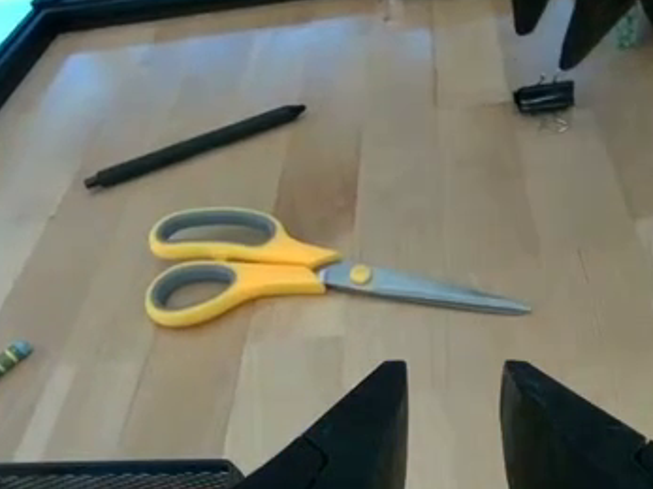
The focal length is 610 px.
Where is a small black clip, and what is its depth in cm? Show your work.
Location: (539, 98)
Opposite edges: (516, 102), (572, 94)
Size in pixels = sqrt((572 - 516)^2 + (102 - 94)^2) = 57 px
True size ≈ 3.4 cm
Depth = focal length * true size / size in pixels = 610 * 3.4 / 57 = 36.4 cm
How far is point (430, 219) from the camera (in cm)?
32.1
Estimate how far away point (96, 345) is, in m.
0.29
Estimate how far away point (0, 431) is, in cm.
26.9
